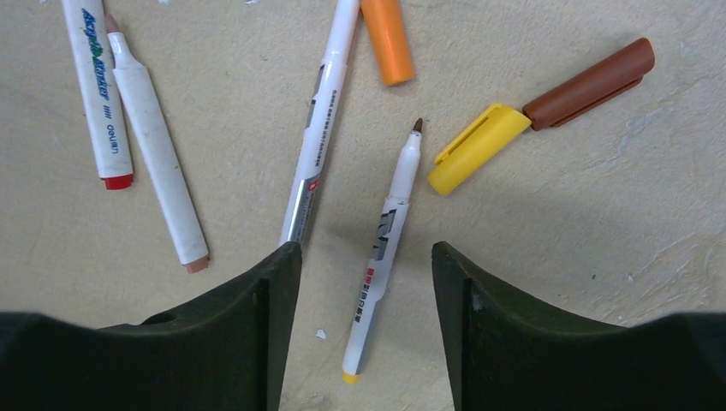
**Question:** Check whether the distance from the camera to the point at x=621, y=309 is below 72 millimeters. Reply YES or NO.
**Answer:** NO

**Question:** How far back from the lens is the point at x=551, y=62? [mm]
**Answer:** 133 millimeters

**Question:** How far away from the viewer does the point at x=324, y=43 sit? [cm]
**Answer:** 14.1 centimeters

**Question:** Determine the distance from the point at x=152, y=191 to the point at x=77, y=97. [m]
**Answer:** 0.051 meters

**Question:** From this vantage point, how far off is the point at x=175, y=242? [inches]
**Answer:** 6.6 inches

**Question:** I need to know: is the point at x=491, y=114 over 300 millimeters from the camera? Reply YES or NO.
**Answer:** NO

